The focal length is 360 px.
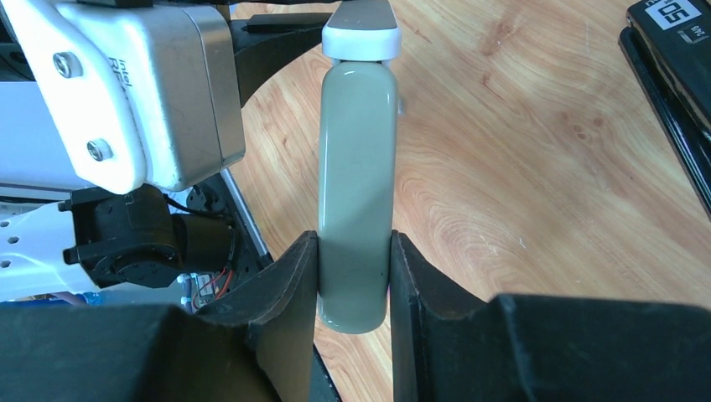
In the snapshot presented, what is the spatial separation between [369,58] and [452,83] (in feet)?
0.546

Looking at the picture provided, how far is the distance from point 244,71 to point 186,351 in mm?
121

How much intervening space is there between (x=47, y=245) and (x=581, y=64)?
1.301ft

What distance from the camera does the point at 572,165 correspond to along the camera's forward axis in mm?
219

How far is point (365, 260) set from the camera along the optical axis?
13.2 centimetres

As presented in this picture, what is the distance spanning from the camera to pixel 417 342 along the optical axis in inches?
3.13

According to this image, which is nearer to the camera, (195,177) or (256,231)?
(195,177)

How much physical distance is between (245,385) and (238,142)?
2.47 inches

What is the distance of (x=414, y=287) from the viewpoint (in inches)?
3.48

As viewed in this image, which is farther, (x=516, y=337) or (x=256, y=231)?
(x=256, y=231)

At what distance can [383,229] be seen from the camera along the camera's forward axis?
0.130 meters

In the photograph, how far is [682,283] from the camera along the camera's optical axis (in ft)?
0.604

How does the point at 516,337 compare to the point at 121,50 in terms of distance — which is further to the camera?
the point at 121,50

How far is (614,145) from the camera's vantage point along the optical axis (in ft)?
0.678

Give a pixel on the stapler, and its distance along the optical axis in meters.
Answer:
(356, 167), 0.129 meters

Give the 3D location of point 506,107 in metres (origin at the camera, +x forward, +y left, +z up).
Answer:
(0.246, -0.106, 0.063)

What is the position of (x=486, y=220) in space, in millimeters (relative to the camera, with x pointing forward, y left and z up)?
(247, -93, -15)

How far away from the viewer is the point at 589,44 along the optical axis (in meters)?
0.219
